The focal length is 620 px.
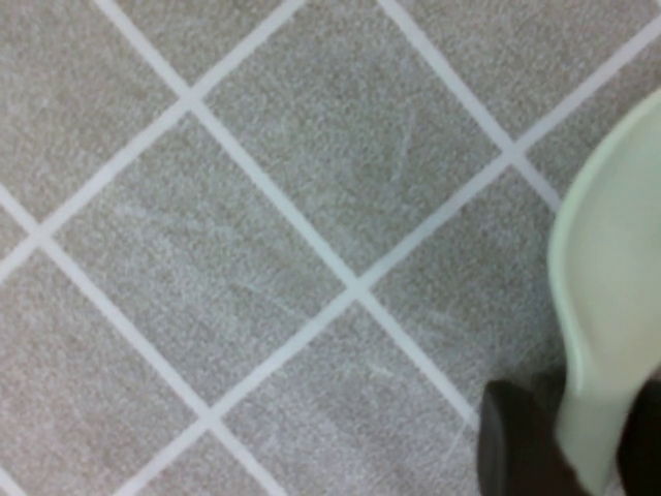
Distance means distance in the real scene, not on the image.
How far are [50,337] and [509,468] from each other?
0.296 ft

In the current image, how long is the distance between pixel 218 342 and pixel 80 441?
3.4 centimetres

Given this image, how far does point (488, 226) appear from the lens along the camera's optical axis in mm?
125

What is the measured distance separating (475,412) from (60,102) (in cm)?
10.2

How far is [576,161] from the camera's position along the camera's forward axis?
4.88 inches

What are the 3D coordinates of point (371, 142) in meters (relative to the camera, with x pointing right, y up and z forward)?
(0.008, 0.024, 0.123)

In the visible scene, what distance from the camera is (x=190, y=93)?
0.122 m

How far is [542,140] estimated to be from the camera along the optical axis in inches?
4.86

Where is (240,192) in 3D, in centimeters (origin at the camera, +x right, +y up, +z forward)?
(-1.7, 1.4, 12.4)

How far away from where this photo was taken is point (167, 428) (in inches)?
5.00

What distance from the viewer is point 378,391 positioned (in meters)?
0.127

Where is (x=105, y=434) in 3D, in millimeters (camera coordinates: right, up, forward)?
(-45, -35, 127)

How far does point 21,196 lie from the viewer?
0.123m

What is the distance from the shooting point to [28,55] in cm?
12.1

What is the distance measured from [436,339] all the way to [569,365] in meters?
0.026

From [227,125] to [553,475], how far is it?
0.274 feet

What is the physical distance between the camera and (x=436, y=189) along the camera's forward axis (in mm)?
124

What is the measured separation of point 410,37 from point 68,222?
0.076 metres
